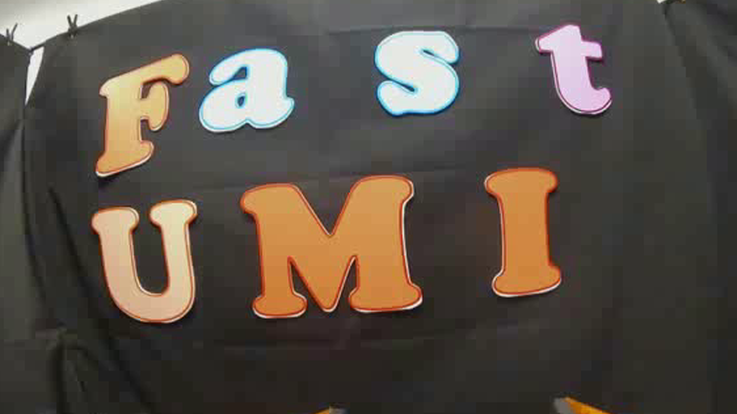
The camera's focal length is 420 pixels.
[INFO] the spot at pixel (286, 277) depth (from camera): 90 cm
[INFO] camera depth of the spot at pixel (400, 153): 93 cm
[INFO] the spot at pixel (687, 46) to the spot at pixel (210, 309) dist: 159 cm
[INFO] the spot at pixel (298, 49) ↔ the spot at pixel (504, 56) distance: 51 cm
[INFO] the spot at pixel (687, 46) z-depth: 94 cm
